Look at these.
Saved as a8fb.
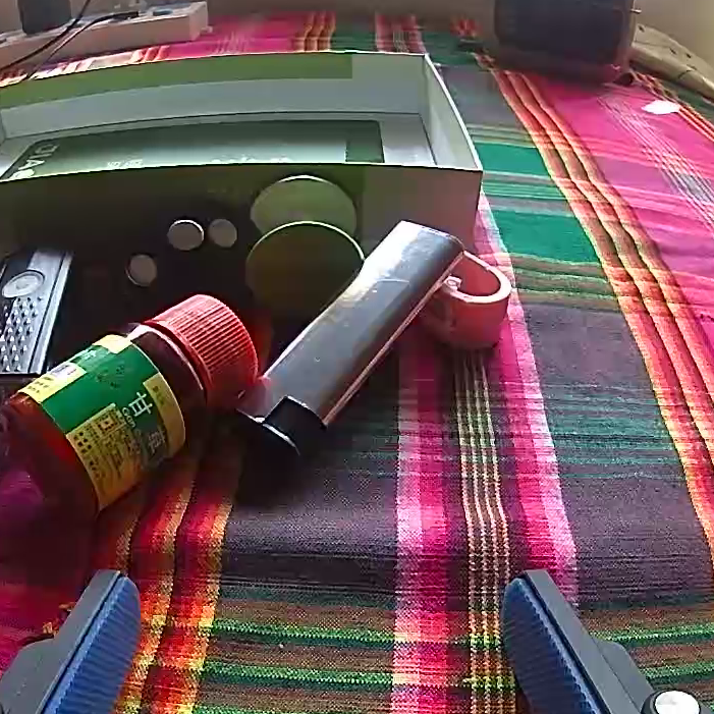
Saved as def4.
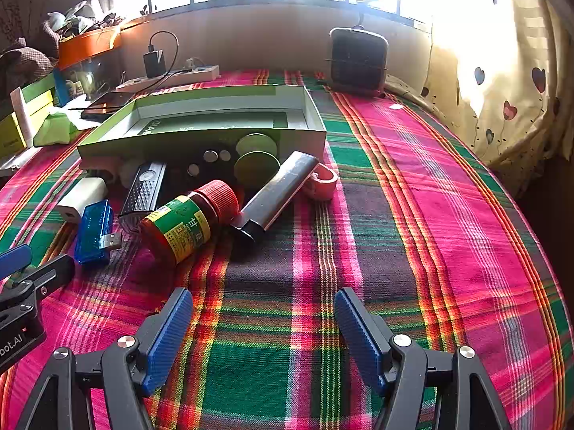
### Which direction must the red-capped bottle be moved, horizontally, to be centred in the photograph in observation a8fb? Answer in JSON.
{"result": "right"}

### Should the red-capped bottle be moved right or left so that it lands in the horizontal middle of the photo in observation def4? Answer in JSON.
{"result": "right"}

